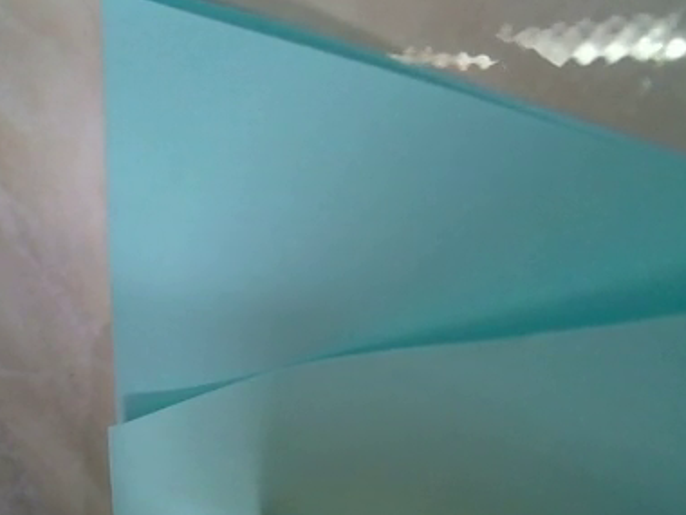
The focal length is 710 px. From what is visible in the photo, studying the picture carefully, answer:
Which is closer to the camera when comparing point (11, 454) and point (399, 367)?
point (399, 367)

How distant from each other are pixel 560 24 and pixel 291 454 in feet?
0.175

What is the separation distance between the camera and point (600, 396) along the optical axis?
0.181 feet

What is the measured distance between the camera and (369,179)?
6.2 centimetres

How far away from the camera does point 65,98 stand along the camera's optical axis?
0.285ft

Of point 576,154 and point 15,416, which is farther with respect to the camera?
point 15,416

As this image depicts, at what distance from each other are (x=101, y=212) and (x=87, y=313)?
1.9cm

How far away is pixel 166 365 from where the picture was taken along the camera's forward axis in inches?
3.56

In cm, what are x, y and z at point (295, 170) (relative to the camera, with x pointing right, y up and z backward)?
(-0.5, 0.8, -6.7)

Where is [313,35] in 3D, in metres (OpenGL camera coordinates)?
(-0.003, 0.019, -0.061)

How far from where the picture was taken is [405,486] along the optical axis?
0.071 m

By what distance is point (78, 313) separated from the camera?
0.102 metres

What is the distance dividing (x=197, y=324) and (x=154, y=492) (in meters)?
0.035

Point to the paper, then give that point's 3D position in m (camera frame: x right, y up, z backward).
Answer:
(454, 445), at (0.010, -0.017, -0.065)

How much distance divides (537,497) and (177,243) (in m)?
0.047

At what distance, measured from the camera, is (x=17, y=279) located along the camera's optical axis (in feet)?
0.365

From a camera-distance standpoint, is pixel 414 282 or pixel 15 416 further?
pixel 15 416

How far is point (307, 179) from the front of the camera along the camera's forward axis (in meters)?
0.066
